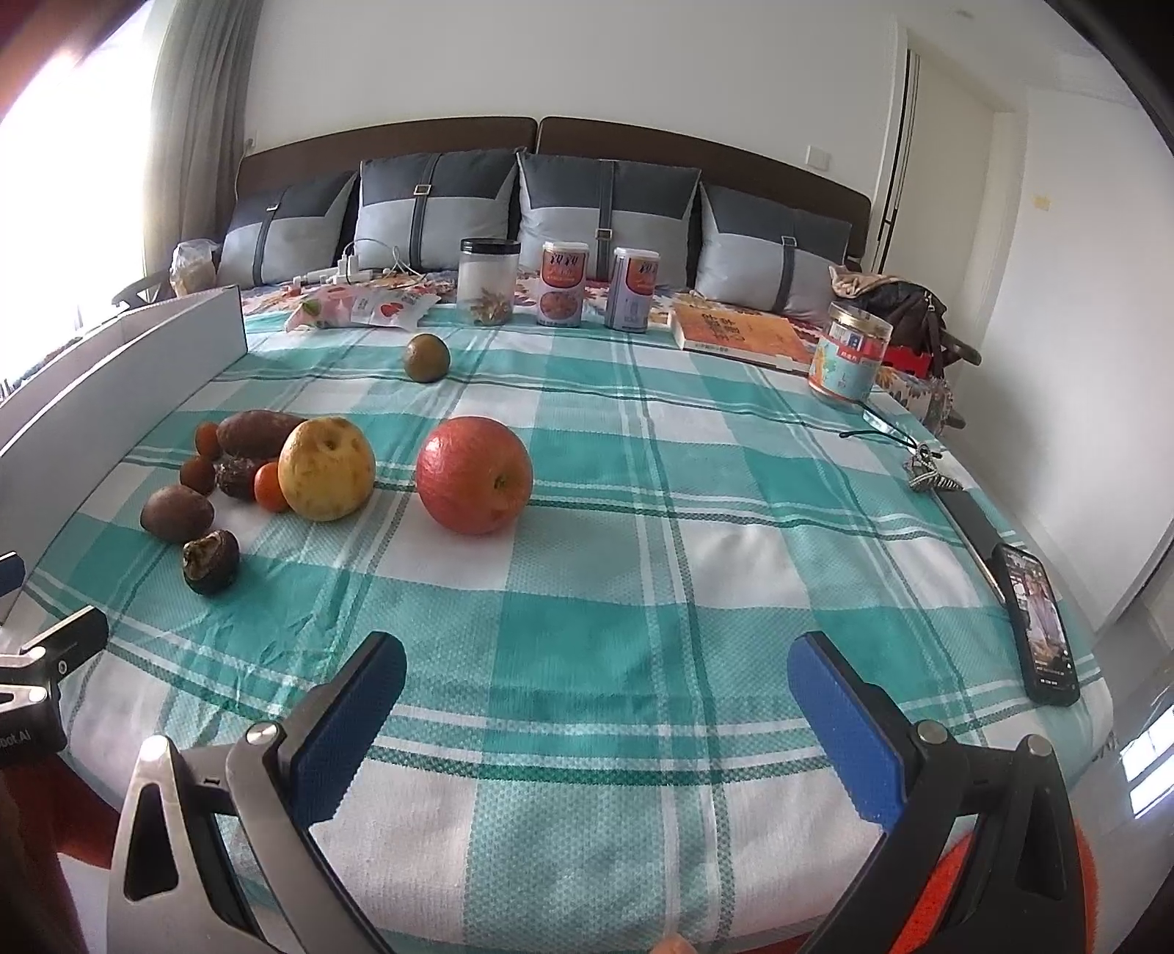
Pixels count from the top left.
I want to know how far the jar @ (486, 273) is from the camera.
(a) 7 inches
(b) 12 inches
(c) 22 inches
c
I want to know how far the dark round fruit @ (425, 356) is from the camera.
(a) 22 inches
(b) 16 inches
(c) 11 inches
b
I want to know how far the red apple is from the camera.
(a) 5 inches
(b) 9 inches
b
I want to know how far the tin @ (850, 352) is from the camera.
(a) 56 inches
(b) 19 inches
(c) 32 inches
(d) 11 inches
b
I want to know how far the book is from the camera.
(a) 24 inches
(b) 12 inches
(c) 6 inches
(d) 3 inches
a
